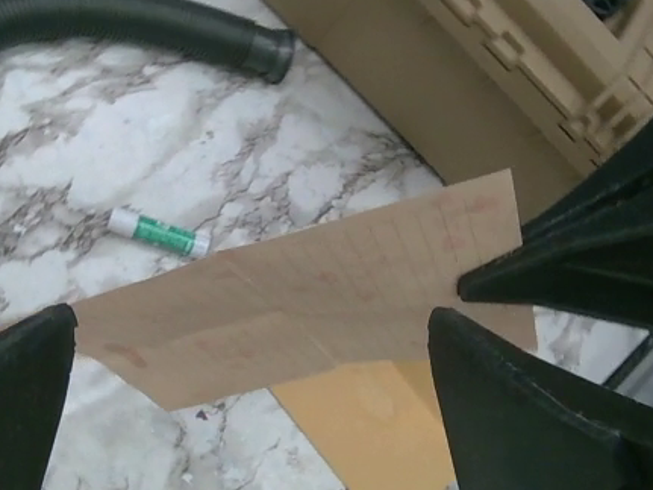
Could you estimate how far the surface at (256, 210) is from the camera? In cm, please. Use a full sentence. Relative to the camera, the surface at (256, 210) sits at a depth of 53.3 centimeters.
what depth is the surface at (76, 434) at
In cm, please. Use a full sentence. From where the picture was taken, the surface at (76, 434) is about 40.3 centimeters away.
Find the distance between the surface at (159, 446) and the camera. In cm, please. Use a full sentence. The surface at (159, 446) appears at a camera distance of 42.9 centimeters.
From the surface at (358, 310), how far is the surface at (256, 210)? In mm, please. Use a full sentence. The 3D distance between the surface at (358, 310) and the surface at (256, 210) comes to 306 millimeters.
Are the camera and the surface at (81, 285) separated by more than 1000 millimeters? nope
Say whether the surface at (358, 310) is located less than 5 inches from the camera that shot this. nope
